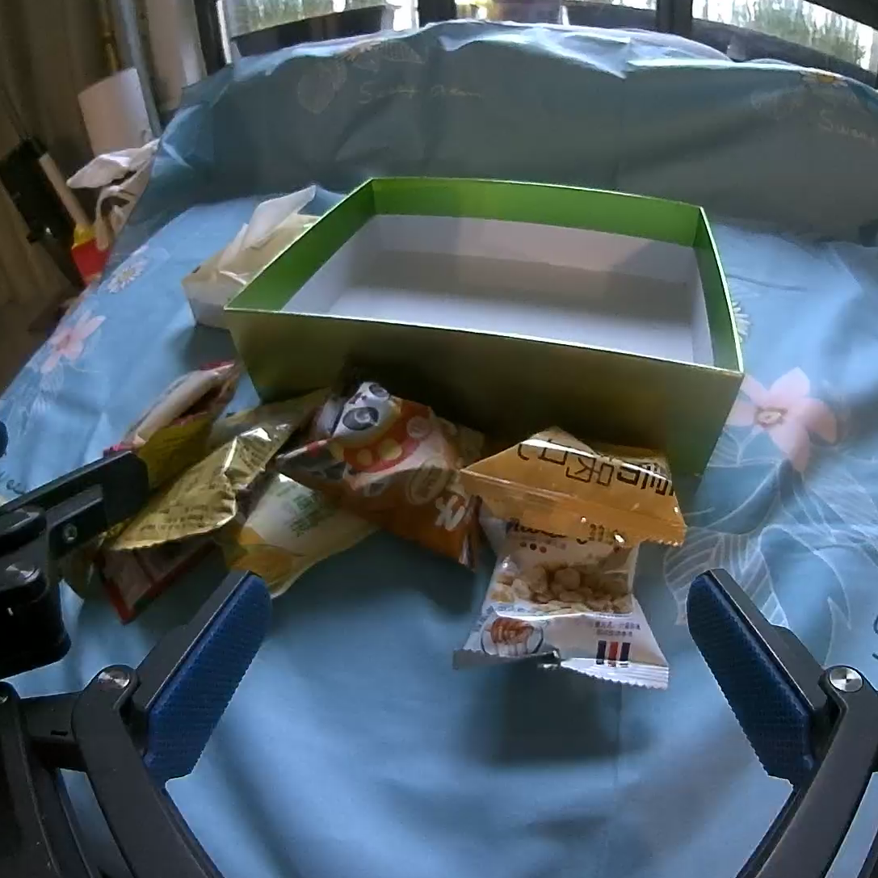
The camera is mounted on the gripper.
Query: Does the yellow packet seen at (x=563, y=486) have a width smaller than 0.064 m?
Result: yes
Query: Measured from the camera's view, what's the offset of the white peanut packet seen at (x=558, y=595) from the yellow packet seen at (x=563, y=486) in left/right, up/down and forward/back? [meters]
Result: 0.001 left; 0.040 down; 0.002 back
